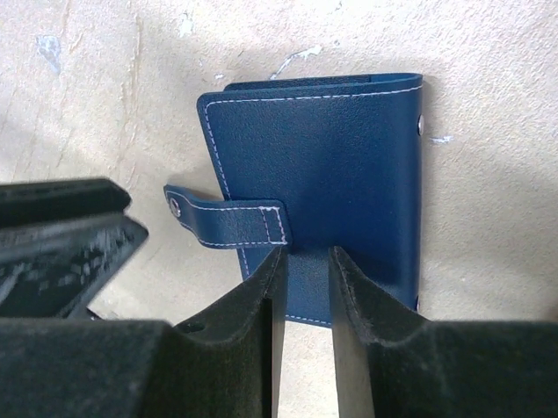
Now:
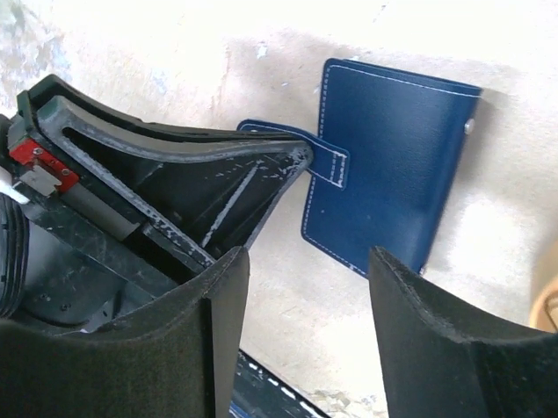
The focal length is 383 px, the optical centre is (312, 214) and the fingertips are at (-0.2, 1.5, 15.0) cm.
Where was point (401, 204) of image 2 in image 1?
[368, 247]
